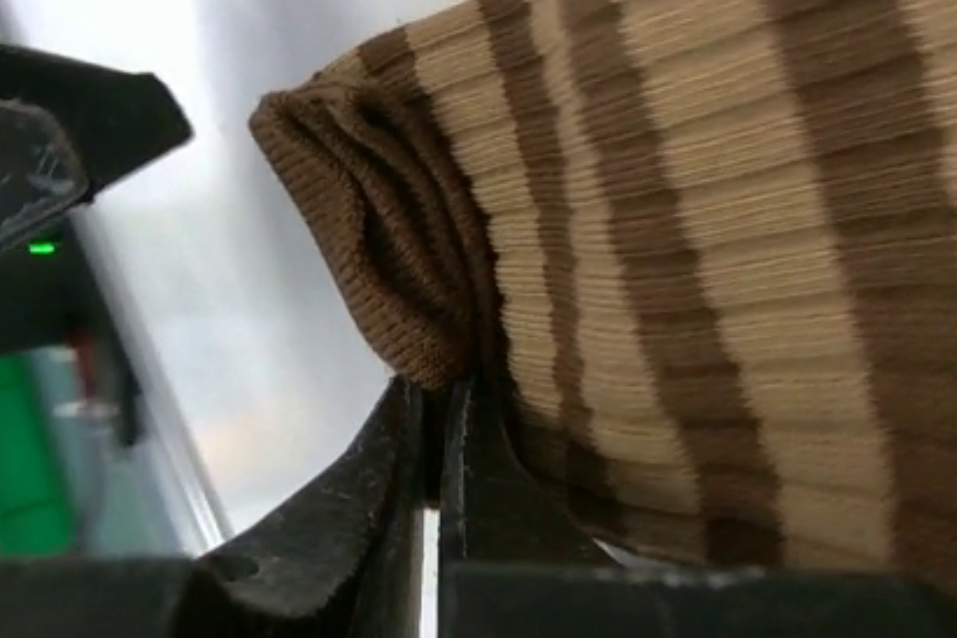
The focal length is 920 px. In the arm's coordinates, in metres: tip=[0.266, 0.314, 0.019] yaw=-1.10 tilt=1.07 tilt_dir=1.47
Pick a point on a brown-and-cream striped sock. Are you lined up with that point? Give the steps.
Brown-and-cream striped sock: pixel (797, 192)
Going straight down, the gripper lands at: (444, 395)
Error right in the picture ~ 0.061 m
Error up in the picture ~ 0.050 m
Picture right, in the arm's axes = (cos(yaw), sin(yaw)) = (cos(-1.10), sin(-1.10)) = (0.454, -0.891)
Picture up, in the arm's axes = (-sin(yaw), cos(yaw)) = (0.891, 0.454)
Move = error right * picture right + error up * picture up = 0.061 * (0.454, -0.891) + 0.050 * (0.891, 0.454) = (0.072, -0.032) m
Goal = tip + move = (0.266, 0.314) + (0.072, -0.032) = (0.338, 0.282) m
Distance to move = sqrt(0.072**2 + (-0.032)**2) = 0.079 m
Lined up (within 0.02 m)? 0.079 >= 0.02, so no
